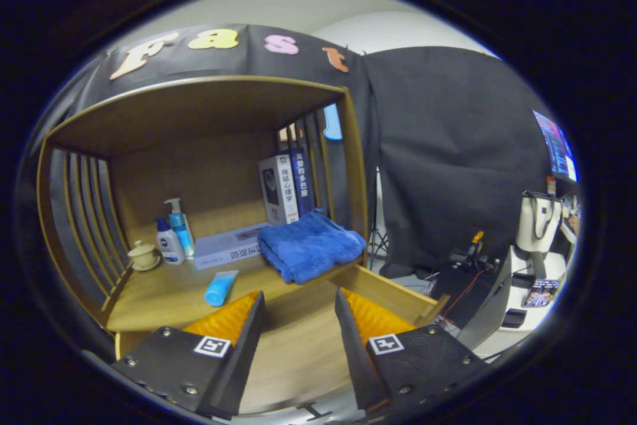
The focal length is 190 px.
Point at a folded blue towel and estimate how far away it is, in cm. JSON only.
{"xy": [309, 245], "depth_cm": 32.5}
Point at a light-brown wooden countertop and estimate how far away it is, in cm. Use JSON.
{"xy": [167, 295], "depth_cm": 27.1}
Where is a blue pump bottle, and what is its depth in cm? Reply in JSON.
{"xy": [179, 227], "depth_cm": 41.2}
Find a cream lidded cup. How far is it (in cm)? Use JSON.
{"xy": [144, 254], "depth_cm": 34.6}
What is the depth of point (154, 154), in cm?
39.2
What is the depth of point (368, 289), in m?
0.336
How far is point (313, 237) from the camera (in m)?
0.356
